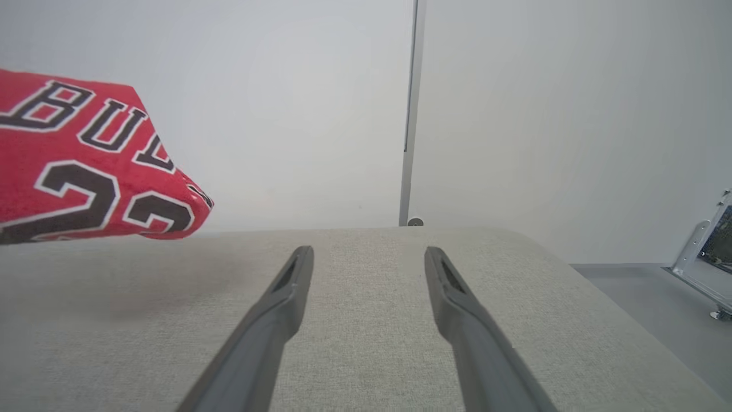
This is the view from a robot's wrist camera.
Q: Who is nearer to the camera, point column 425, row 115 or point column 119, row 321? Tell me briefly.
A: The nearer one is point column 119, row 321.
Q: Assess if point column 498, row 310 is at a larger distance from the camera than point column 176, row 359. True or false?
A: true
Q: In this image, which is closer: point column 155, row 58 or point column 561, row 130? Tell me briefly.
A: Going with point column 155, row 58.
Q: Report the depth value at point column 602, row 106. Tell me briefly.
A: I'd say 65.0 centimetres.
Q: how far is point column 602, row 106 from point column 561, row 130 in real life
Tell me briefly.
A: The distance is about 10.6 centimetres.
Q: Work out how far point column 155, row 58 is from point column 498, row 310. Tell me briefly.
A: Roughly 73.1 centimetres in a straight line.
